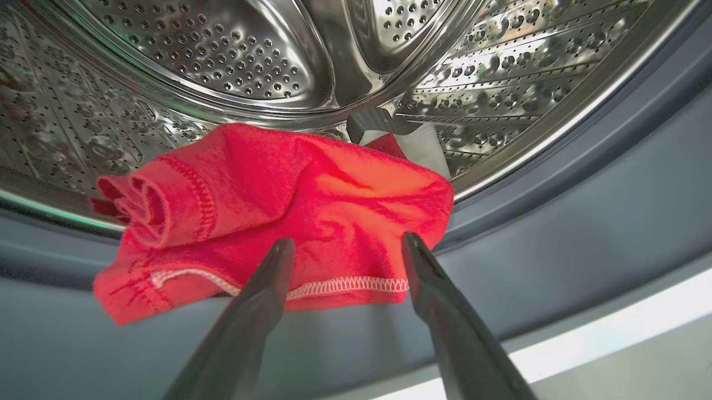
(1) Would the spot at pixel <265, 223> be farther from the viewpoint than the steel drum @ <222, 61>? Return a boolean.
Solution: false
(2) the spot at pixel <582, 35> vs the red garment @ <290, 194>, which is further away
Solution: the spot at pixel <582, 35>
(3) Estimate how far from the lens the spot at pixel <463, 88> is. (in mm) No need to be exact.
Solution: Depth: 318 millimetres.
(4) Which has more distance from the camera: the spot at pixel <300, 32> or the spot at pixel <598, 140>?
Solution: Farther: the spot at pixel <300, 32>
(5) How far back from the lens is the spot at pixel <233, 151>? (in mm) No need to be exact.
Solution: Roughly 128 millimetres from the viewpoint.
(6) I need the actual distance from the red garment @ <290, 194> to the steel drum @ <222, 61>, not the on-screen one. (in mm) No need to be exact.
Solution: It's about 309 millimetres.
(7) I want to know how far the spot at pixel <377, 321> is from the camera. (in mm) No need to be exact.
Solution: 119 millimetres, roughly.
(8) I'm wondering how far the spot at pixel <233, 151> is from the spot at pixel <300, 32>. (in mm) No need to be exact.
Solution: Best guess: 278 millimetres.
